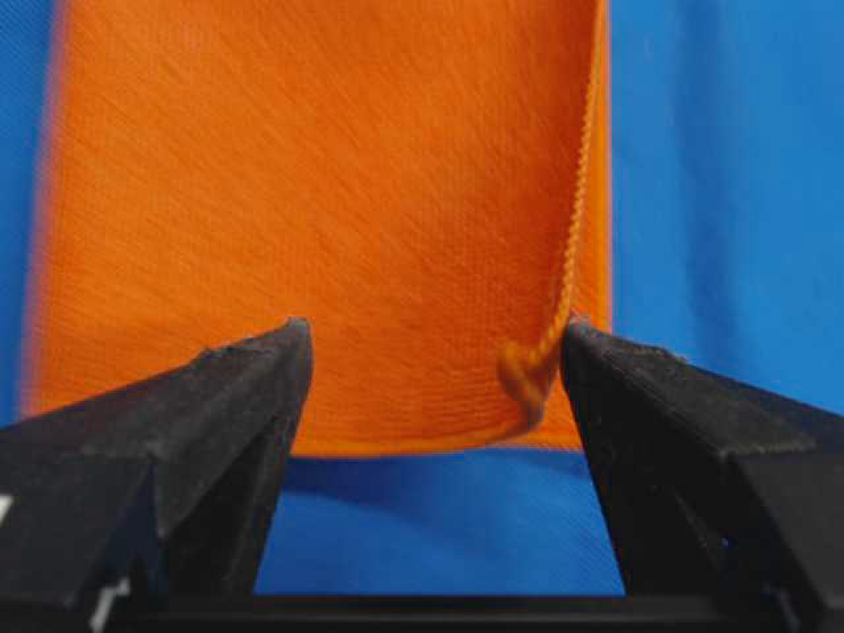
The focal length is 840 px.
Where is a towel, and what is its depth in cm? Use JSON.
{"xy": [329, 198], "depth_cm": 21.3}
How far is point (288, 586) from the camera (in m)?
0.198
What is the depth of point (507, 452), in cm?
20.6
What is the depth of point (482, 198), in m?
0.211
